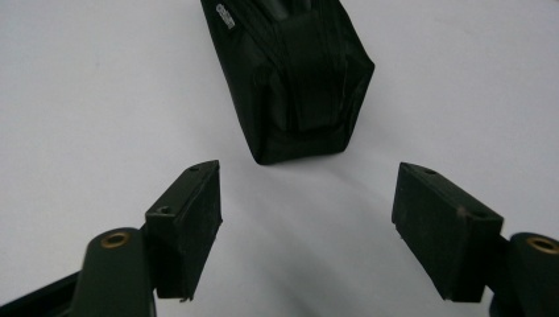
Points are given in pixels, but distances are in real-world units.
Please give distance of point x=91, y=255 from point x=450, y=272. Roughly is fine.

0.08m.

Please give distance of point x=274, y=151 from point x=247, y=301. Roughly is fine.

0.07m.

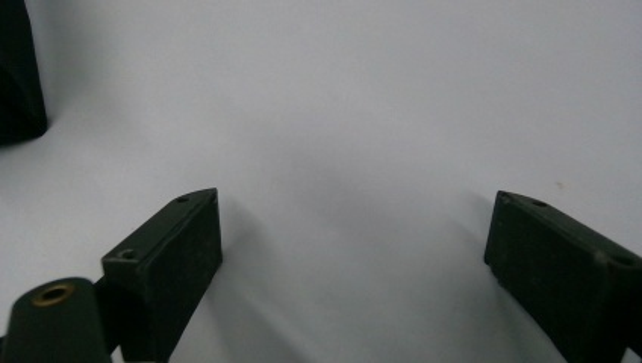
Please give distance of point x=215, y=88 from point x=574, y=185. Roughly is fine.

0.12m.

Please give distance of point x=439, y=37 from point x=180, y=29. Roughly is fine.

0.11m.

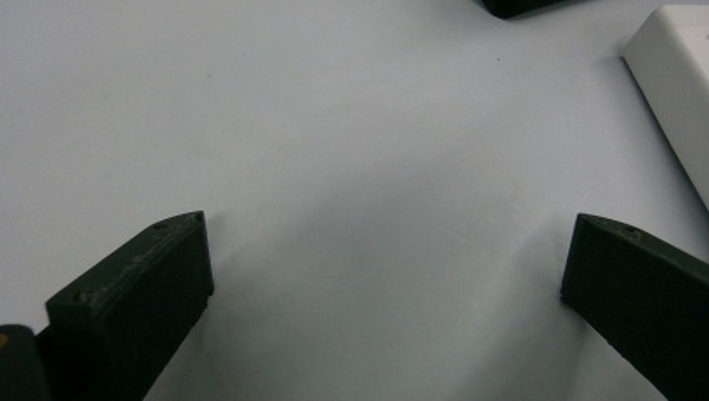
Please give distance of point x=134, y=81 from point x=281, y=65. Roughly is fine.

0.05m.

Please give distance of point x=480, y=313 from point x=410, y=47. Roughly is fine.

0.10m.

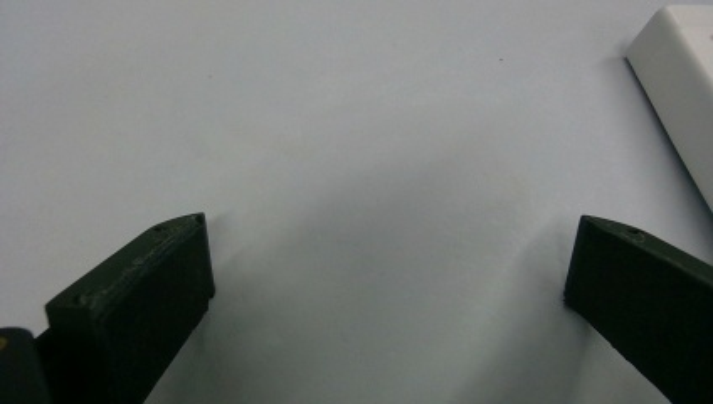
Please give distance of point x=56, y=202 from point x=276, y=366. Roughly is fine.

0.08m.

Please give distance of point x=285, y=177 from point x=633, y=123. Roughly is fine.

0.12m.

